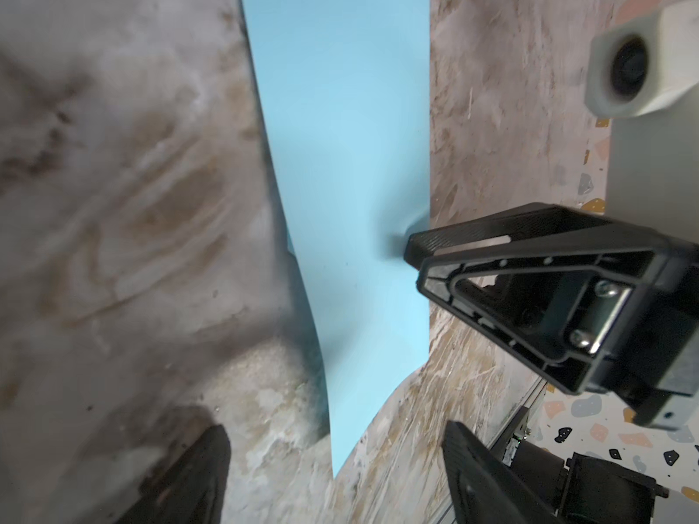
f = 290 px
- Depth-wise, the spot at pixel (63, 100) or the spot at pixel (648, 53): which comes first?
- The spot at pixel (63, 100)
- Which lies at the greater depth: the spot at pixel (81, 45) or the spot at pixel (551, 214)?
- The spot at pixel (551, 214)
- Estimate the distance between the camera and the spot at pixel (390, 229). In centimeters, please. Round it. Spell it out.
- Fifteen centimetres
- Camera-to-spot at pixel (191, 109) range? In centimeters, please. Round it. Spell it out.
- Eight centimetres
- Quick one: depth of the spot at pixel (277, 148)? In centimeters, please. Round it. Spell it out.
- Ten centimetres
